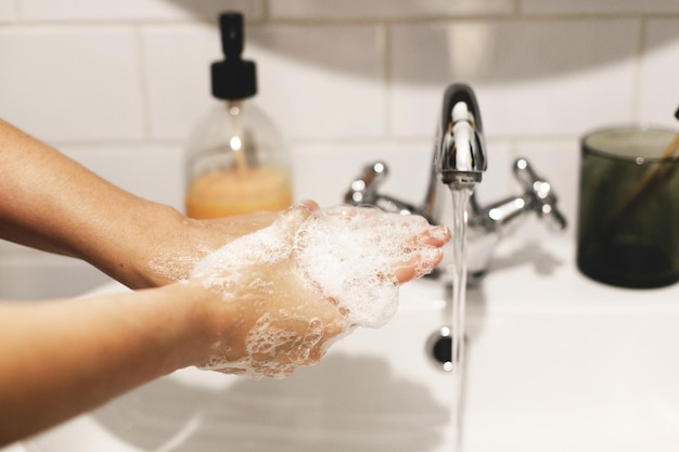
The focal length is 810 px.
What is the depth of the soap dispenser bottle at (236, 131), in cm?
65.5
